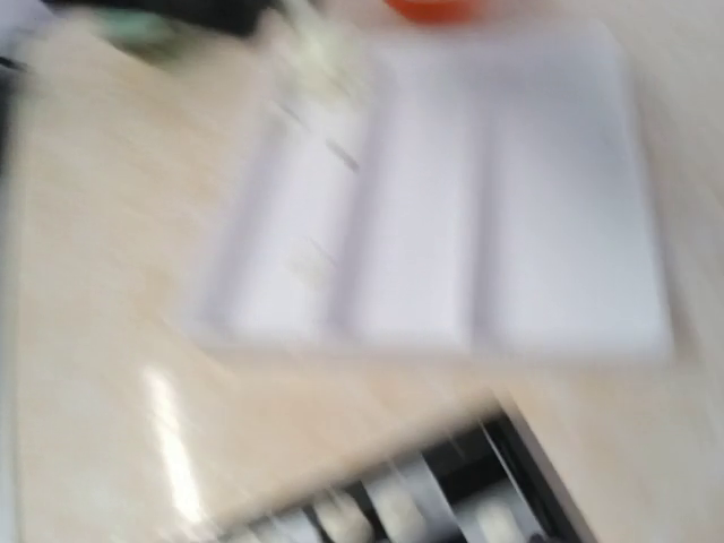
The white tray: how wide? Use cm. No need to be exact. Leave out the unit.
Answer: 29
